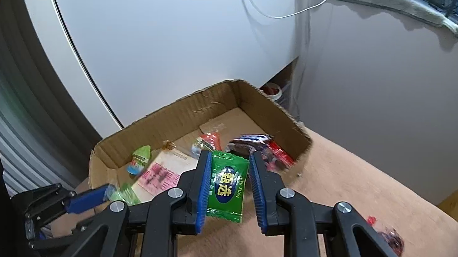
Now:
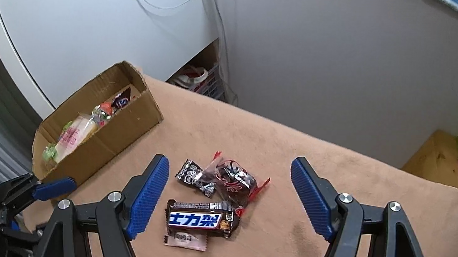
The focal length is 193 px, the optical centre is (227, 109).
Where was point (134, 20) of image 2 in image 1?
[234, 21]
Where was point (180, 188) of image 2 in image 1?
hidden
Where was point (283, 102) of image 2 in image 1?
[347, 134]
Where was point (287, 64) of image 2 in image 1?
[365, 100]
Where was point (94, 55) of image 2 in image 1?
[181, 55]
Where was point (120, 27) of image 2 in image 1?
[218, 26]
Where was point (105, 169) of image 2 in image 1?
[224, 233]
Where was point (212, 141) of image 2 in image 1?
[360, 205]
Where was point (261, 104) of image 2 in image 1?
[323, 131]
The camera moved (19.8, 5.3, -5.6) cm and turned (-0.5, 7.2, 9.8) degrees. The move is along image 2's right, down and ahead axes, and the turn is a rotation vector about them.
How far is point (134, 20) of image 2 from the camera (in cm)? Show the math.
Same point in image 1: (234, 21)
Lens distortion: too large to triangulate
Estimated depth: about 46.5 cm
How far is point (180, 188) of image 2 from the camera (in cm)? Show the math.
Same point in image 1: hidden, so can't triangulate
Estimated depth: about 22.6 cm
